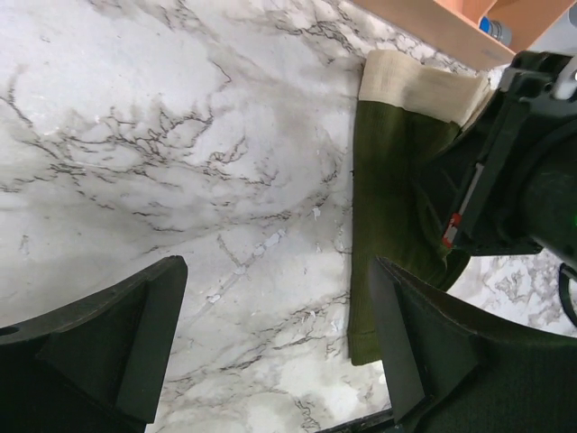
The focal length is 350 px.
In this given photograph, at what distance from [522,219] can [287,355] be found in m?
0.18

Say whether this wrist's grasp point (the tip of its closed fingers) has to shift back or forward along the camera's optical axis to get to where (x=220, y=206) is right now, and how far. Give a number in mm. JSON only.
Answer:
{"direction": "forward", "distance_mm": 70}

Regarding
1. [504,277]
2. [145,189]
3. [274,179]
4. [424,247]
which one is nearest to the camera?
[145,189]

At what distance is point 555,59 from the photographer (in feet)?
0.48

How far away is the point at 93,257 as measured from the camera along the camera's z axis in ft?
0.60

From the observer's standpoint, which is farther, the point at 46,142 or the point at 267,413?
the point at 267,413

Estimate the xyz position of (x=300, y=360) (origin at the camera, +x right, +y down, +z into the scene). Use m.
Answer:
(0.007, 0.106, 0.267)

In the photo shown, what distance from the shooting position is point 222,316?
22.7 centimetres

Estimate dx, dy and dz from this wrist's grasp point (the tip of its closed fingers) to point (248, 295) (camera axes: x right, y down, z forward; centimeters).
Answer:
(-2.2, 3.1, 8.8)

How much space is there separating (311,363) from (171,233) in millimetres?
150

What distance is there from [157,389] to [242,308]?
0.387ft

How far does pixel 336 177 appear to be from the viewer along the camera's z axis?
0.27 m

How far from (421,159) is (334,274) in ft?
0.39

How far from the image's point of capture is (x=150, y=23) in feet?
0.61

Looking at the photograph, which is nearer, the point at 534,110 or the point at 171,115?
the point at 534,110

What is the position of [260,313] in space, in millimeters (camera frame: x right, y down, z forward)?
(-22, 64, 243)

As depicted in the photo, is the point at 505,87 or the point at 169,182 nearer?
the point at 505,87

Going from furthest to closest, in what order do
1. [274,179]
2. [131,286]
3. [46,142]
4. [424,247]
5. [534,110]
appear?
1. [424,247]
2. [274,179]
3. [46,142]
4. [534,110]
5. [131,286]

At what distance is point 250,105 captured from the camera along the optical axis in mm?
224

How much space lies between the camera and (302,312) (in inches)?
10.38

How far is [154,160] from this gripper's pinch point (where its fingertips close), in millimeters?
98

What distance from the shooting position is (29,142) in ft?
0.54

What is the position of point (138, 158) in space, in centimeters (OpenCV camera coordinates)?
(-8.3, -3.4, 19.0)

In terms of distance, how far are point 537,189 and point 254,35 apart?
0.590ft

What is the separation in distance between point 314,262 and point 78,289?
0.500ft

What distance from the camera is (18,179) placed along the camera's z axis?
0.16 metres

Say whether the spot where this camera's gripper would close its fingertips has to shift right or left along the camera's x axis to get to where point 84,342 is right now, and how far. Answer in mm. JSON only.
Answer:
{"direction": "left", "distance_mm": 39}
